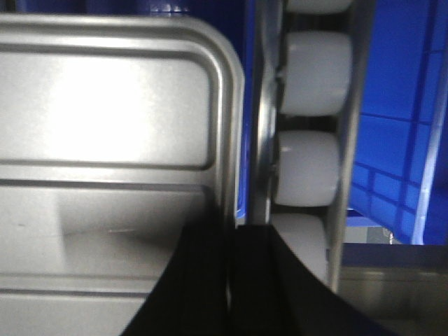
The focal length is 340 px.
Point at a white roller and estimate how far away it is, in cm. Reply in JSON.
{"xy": [318, 71], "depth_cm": 12.6}
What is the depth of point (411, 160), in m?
0.359
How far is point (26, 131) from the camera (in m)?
0.110
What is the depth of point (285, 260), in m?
0.088
